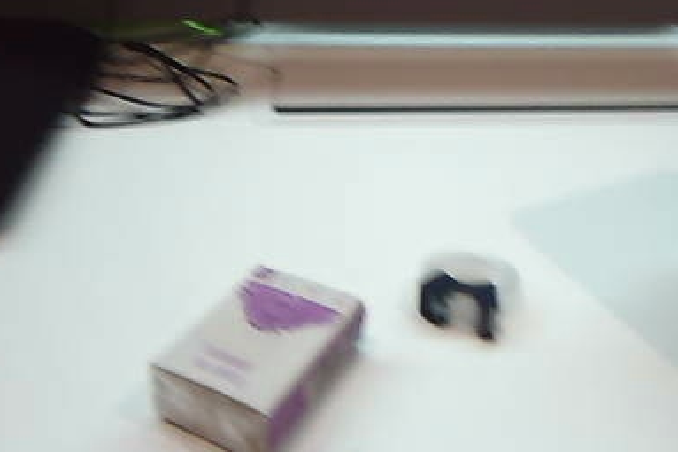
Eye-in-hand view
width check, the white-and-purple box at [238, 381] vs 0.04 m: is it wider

yes

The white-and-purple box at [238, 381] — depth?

about 292 mm

